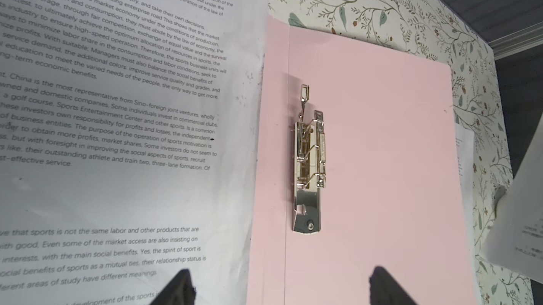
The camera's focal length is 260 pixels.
Centering the tool tip on the clip at (309,141) calls for a sideways translation of 0.031 m to the right.
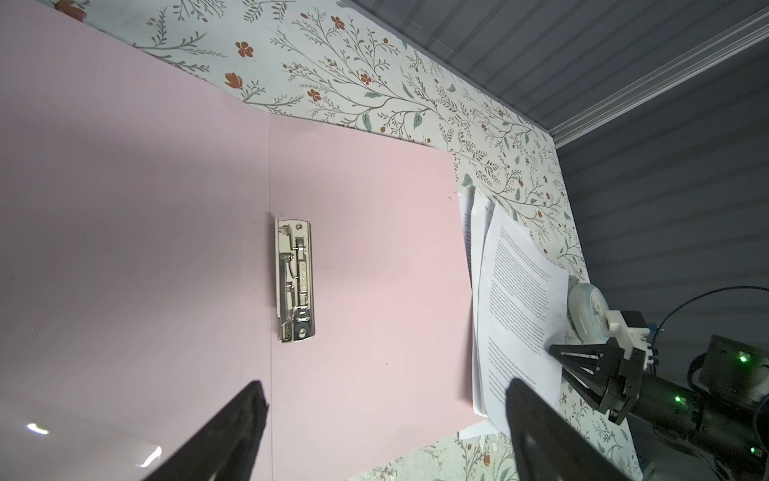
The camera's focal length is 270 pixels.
Centering the tool tip on the silver metal clip at (292,231) calls for a sideways translation of 0.080 m to the left.
